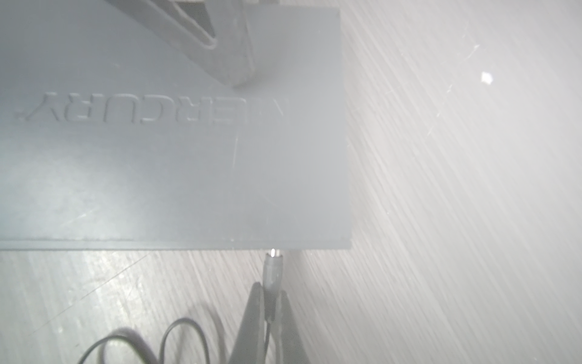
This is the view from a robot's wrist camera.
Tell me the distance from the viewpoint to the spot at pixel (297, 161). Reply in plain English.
The camera is 9.1 cm from the spot at pixel (297, 161).
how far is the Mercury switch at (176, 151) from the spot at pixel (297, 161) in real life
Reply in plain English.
Just about 5.4 cm.
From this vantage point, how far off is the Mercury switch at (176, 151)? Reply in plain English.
Estimated at 9.0 cm.
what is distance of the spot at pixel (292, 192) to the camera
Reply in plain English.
Looks like 8.9 cm.
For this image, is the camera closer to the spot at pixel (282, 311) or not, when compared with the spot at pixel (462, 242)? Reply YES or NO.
YES
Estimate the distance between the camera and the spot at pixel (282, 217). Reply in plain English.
8.7 cm, roughly.
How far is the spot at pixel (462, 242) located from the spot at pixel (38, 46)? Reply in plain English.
~22.8 cm
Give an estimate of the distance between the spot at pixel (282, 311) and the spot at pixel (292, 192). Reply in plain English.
Somewhere around 4.4 cm.
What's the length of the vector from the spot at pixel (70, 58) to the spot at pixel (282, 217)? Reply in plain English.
The distance is about 11.9 cm.
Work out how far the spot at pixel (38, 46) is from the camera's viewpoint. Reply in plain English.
Somewhere near 9.5 cm.
